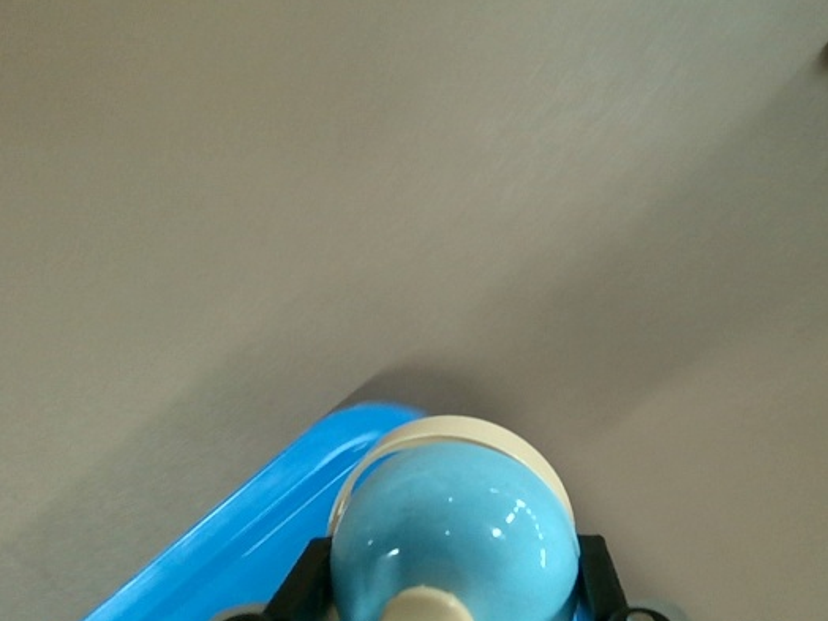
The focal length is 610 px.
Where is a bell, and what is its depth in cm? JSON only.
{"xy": [449, 579], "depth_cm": 12.0}
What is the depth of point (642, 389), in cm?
26.9
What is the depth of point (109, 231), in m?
0.245
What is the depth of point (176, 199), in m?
0.246
